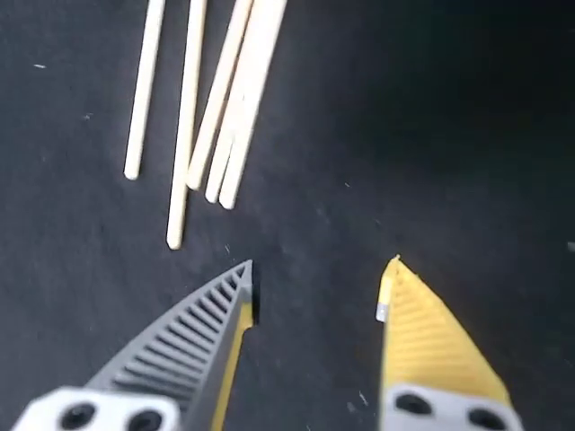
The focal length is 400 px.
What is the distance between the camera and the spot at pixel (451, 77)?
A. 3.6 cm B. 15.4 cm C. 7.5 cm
B

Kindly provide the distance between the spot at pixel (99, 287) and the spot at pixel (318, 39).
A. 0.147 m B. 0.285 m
A

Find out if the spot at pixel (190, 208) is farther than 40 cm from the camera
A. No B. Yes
A

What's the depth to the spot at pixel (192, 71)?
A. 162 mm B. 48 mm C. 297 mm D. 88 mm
A

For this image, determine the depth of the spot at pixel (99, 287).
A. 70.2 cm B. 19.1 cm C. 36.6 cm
B

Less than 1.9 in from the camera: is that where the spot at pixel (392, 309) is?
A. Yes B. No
B

